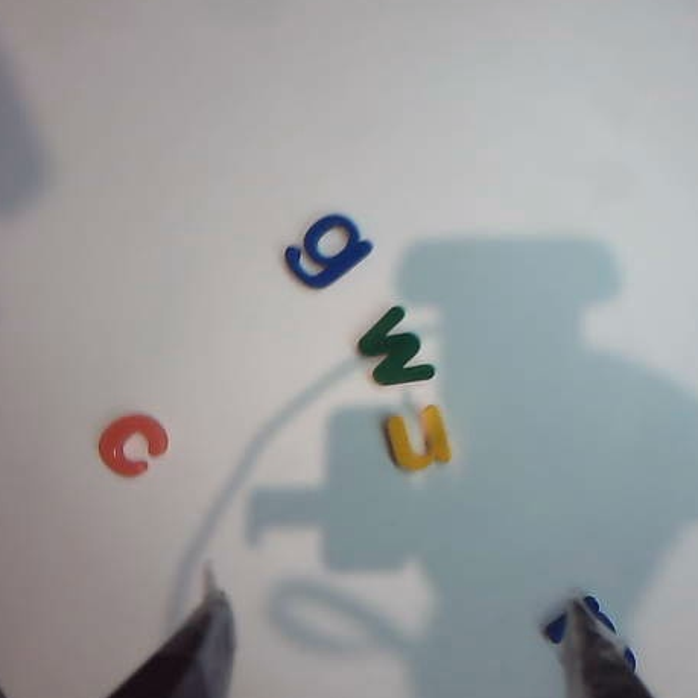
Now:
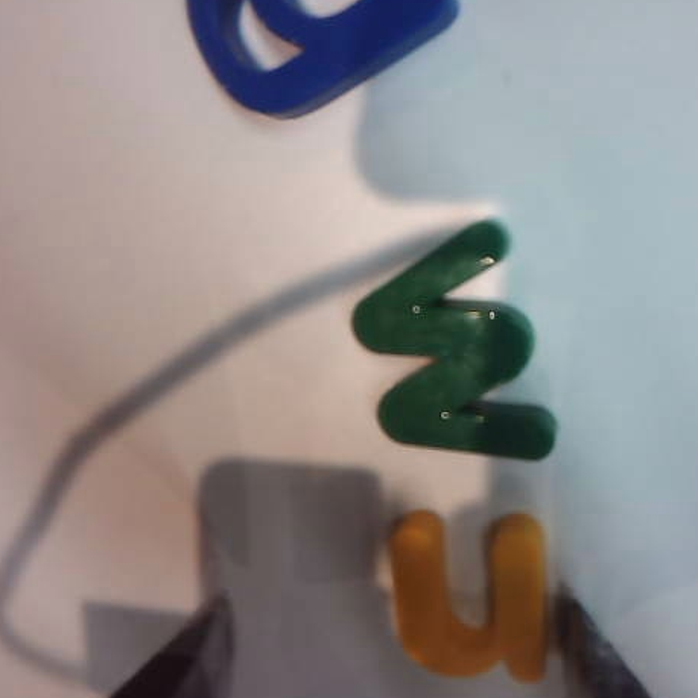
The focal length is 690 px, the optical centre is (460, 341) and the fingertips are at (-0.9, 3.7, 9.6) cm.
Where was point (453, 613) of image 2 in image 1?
[412, 450]
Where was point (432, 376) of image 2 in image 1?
[388, 360]
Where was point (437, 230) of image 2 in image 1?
[379, 313]
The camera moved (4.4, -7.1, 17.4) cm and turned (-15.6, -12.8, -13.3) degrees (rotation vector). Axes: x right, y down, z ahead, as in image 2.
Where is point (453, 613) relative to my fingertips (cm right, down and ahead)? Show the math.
Match in image 1: (412, 450)
Lens distortion: small
Corrected for the turn = (412, 450) rotated by (15.6, 12.8, 13.3) degrees = (565, 266)
Parallax in y = 266 − 613 = -347 px
Pixels from centre = 266 − 341 = -75 px
Depth = (focal length × move down − pixels from centre × move ahead) ÷ parallax = (690 × (-7.1) − (-75) × 17.4) ÷ (-347) = (-4899 − (-1305)) ÷ (-347) = -3594 ÷ (-347) = 10.4 cm
Right of the camera = (x − centre x) × depth ÷ focal length = (453 − 460) × 10.4 ÷ 690 = -0.1 cm
Down from the camera = (y − centre y) × depth ÷ focal length = (613 − 341) × 10.4 ÷ 690 = 4.1 cm
From the fingertips = (right, down, depth) − fingertips = (-0.1, 4.1, 10.4) − (-0.9, 3.7, 9.6) = (0.8, 0.4, 0.8) cm
Would the fingertips close on that exact spot? maybe
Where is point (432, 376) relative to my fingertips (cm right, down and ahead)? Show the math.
Match in image 1: (388, 360)
Lens distortion: small
Corrected for the turn = (388, 360) rotated by (15.6, 12.8, 13.3) degrees = (563, 170)
Parallax in y = 170 − 376 = -206 px
Pixels from centre = 170 − 341 = -171 px
Depth = (focal length × move down − pixels from centre × move ahead) ÷ parallax = (690 × (-7.1) − (-171) × 17.4) ÷ (-206) = (-4899 − (-2975.4)) ÷ (-206) = -1923.6 ÷ (-206) = 9.3 cm
Right of the camera = (x − centre x) × depth ÷ focal length = (432 − 460) × 9.3 ÷ 690 = -0.4 cm
Down from the camera = (y − centre y) × depth ÷ focal length = (376 − 341) × 9.3 ÷ 690 = 0.5 cm
From the fingertips = (right, down, depth) − fingertips = (-0.4, 0.5, 9.3) − (-0.9, 3.7, 9.6) = (0.5, -3.2, -0.3) cm
Would the fingertips close on that exact spot? no
